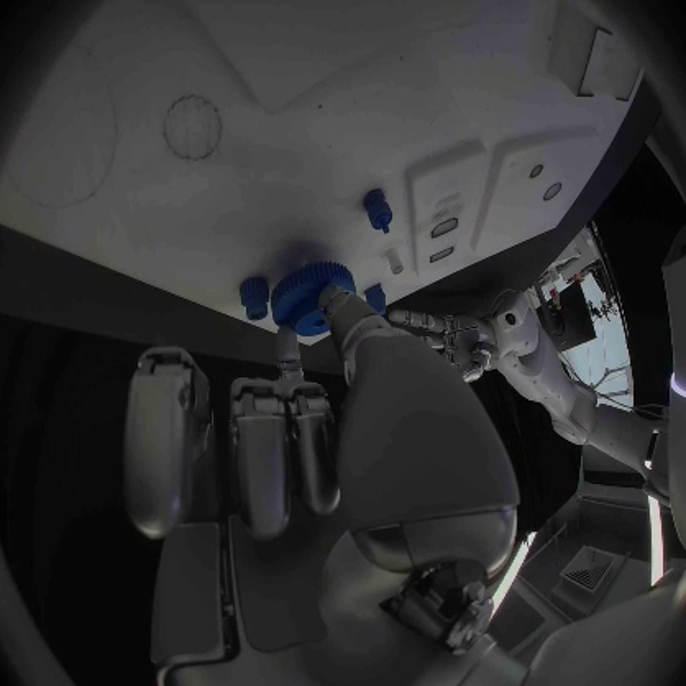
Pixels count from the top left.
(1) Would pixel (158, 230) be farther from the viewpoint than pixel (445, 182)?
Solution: no
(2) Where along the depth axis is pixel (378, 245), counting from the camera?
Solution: roughly 0.169 meters
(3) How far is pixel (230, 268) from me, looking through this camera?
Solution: roughly 0.133 meters
